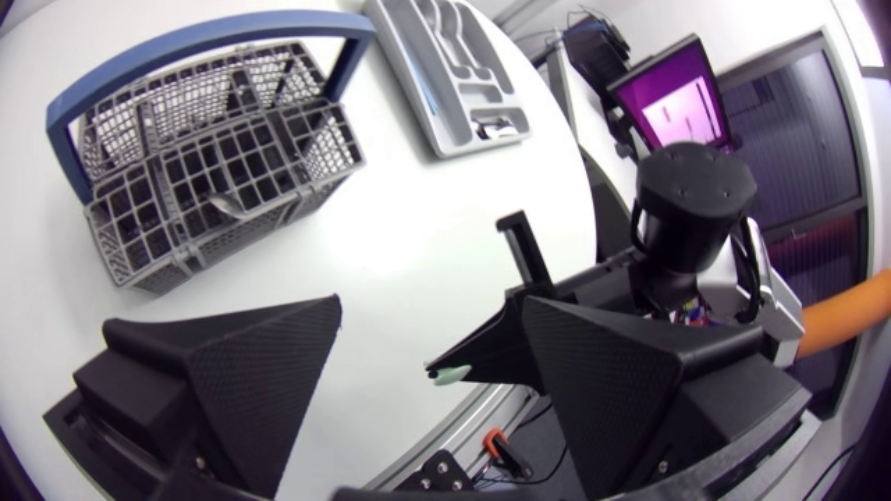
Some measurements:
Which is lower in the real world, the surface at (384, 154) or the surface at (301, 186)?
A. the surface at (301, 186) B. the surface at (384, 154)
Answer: B.
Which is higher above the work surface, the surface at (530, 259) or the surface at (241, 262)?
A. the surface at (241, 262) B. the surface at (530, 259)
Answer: B.
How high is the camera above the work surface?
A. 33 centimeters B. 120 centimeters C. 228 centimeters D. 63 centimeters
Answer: A.
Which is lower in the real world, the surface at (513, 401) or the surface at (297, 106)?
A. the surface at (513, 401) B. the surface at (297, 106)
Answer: A.
